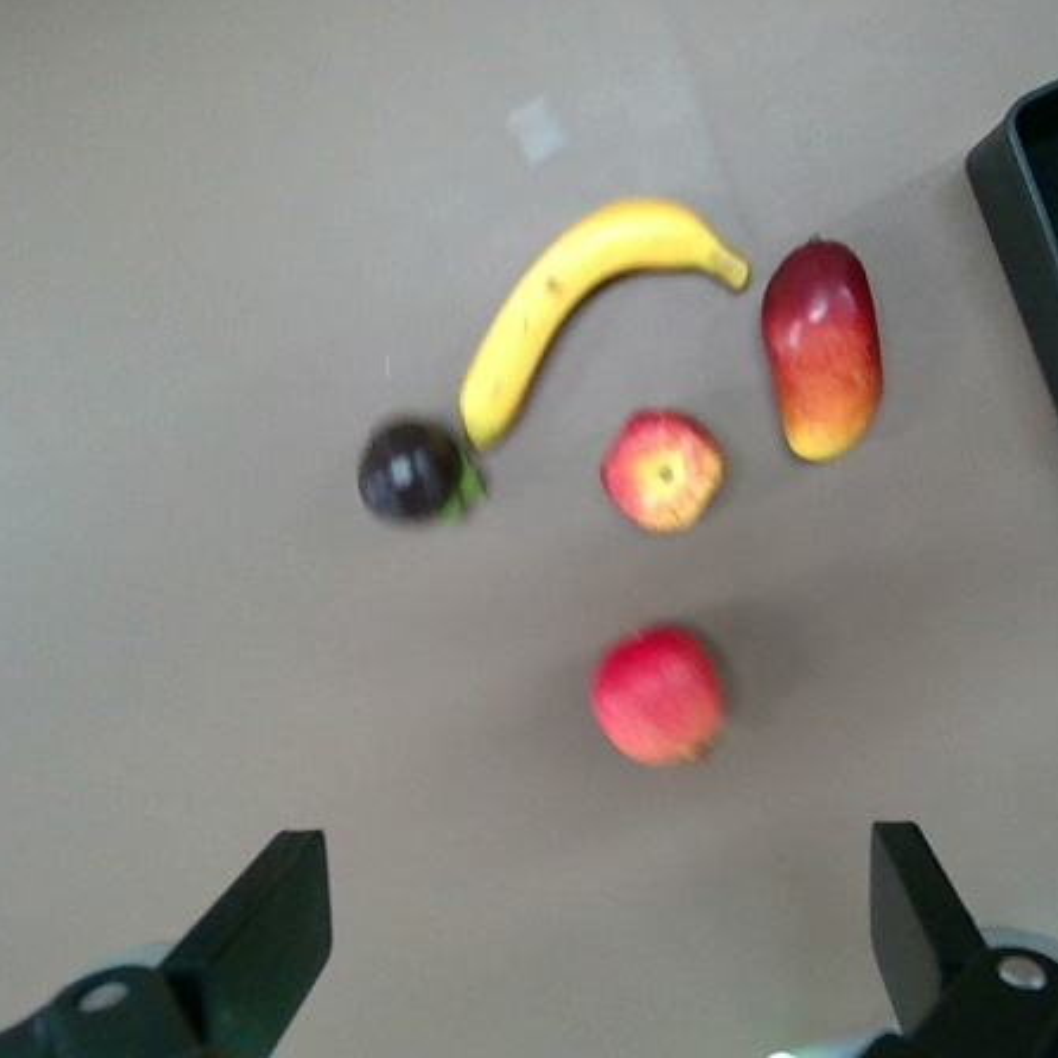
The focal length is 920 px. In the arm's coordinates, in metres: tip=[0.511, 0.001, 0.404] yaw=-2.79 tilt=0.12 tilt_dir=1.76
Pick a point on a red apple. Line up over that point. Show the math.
Red apple: at (665, 463)
Spot straight below the gripper: (658, 478)
Error right in the picture ≈ 0.004 m
Error up in the picture ≈ 0.008 m
Picture right, in the arm's axes = (cos(yaw), sin(yaw)) = (cos(-2.79), sin(-2.79)) = (-0.939, -0.344)
Picture up, in the arm's axes = (-sin(yaw), cos(yaw)) = (0.344, -0.939)
Move = error right × picture right + error up × picture up = 0.004 × (-0.939, -0.344) + 0.008 × (0.344, -0.939) = (-0.001, -0.009) m
New position = tip + move = (0.511, 0.001) + (-0.001, -0.009) = (0.510, -0.008) m
Distance to move = √((-0.001)² + (-0.009)²) = 0.009 m
Already lined up (within 0.02 m)? 0.009 < 0.02, so yes
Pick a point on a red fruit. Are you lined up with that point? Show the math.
Red fruit: at (660, 700)
Spot straight below the gripper: (658, 478)
Error right in the picture ≈ -0.001 m
Error up in the picture ≈ -0.127 m
Picture right, in the arm's axes = (cos(yaw), sin(yaw)) = (cos(-2.79), sin(-2.79)) = (-0.939, -0.344)
Picture up, in the arm's axes = (-sin(yaw), cos(yaw)) = (0.344, -0.939)
Move = error right × picture right + error up × picture up = -0.001 × (-0.939, -0.344) + (-0.127) × (0.344, -0.939) = (-0.043, 0.120) m
New position = tip + move = (0.511, 0.001) + (-0.043, 0.120) = (0.468, 0.121) m
Distance to move = √((-0.043)² + 0.120²) = 0.127 m
Lined up (within 0.02 m)? 0.127 ≥ 0.02, so no
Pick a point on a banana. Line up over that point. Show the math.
Banana: at (639, 233)
Spot straight below the gripper: (658, 478)
Error right in the picture ≈ -0.009 m
Error up in the picture ≈ 0.132 m
Picture right, in the arm's axes = (cos(yaw), sin(yaw)) = (cos(-2.79), sin(-2.79)) = (-0.939, -0.344)
Picture up, in the arm's axes = (-sin(yaw), cos(yaw)) = (0.344, -0.939)
Move = error right × picture right + error up × picture up = -0.009 × (-0.939, -0.344) + 0.132 × (0.344, -0.939) = (0.054, -0.121) m
New position = tip + move = (0.511, 0.001) + (0.054, -0.121) = (0.565, -0.120) m
Distance to move = √(0.054² + (-0.121)²) = 0.133 m
Already lined up (within 0.02 m)? 0.133 ≥ 0.02, so no
